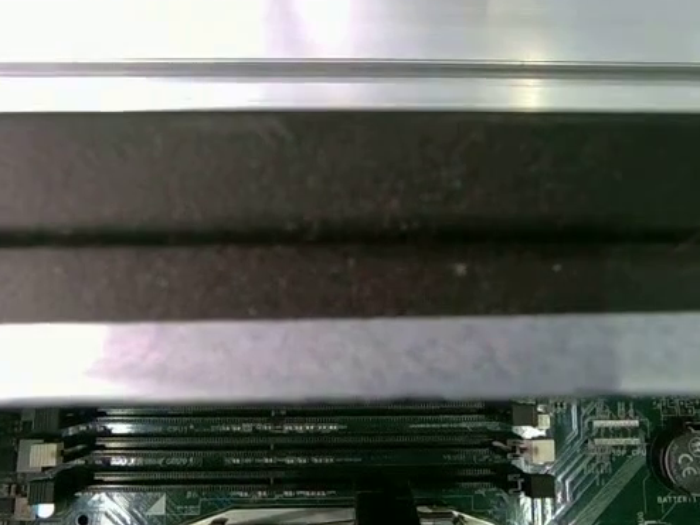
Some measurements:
What's the depth to pixel [403, 462]? Measure in cm.

17.5 cm.

Are the camera and pixel [193, 2] separated by more than 10 cm?

Yes.

Between pixel [308, 3] and pixel [697, 409], what's the distance? Measure in cm.

20.3 cm.

